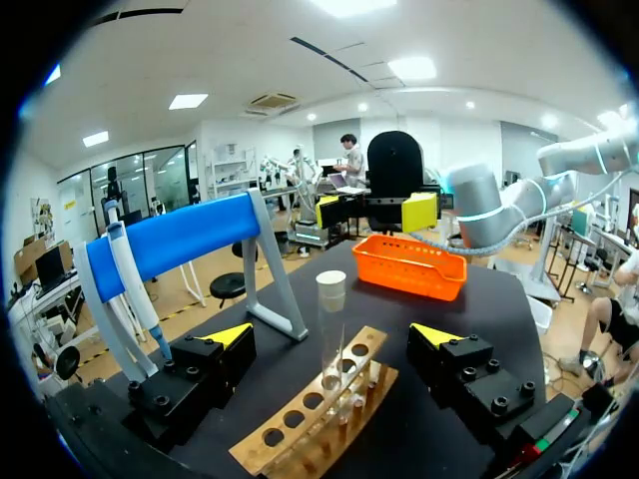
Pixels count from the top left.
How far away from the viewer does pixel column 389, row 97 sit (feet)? 10.5 ft.
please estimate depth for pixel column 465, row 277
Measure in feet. 1.3 ft.
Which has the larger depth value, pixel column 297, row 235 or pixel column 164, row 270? Pixel column 297, row 235.
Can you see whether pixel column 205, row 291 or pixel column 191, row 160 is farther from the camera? Pixel column 191, row 160.
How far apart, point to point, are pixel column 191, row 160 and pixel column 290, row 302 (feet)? 19.5 ft.
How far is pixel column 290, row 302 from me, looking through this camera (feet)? 1.2 ft.
